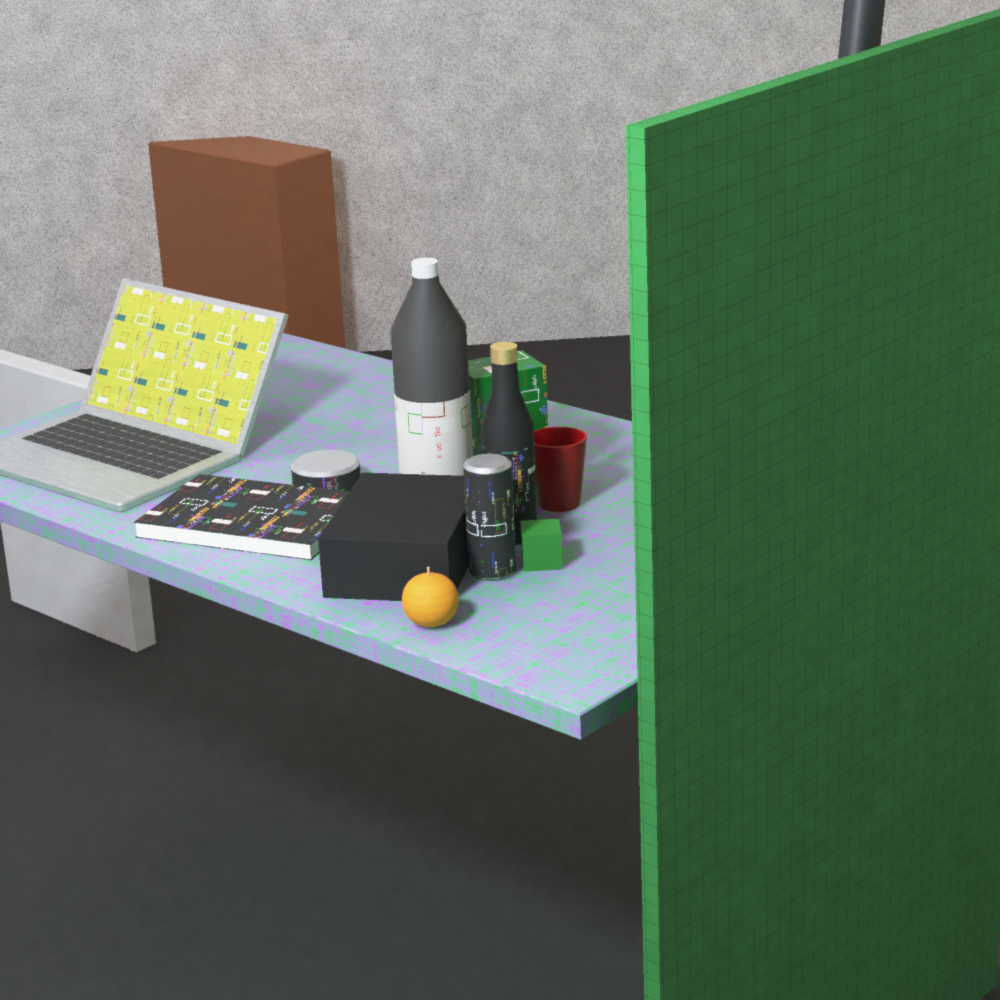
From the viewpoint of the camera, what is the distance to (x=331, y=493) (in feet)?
8.569

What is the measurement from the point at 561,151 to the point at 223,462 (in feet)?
8.183

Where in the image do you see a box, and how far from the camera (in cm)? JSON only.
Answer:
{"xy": [394, 535], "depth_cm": 235.3}

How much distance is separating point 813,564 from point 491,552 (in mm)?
385

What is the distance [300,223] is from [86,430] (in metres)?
2.029

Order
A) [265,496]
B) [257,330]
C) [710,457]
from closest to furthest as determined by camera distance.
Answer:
1. [710,457]
2. [265,496]
3. [257,330]

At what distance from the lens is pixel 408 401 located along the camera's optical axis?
250.2cm

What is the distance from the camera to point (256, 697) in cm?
357.6

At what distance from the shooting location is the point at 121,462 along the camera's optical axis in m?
2.758

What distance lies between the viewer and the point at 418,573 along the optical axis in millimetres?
2348

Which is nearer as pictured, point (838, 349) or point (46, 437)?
point (838, 349)

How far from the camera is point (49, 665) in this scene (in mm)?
3719

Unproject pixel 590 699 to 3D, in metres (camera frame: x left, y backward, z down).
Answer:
(-0.089, -2.135, 0.196)

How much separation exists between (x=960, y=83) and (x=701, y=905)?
86.6 cm

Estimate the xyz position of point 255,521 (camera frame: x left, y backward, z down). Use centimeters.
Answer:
(28.6, -254.1, 2.5)

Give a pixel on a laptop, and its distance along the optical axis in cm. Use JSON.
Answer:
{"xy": [155, 400], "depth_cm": 287.8}

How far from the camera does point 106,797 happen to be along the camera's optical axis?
329.2cm

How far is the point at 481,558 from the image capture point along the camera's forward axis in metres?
2.393

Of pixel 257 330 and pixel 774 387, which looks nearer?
pixel 774 387
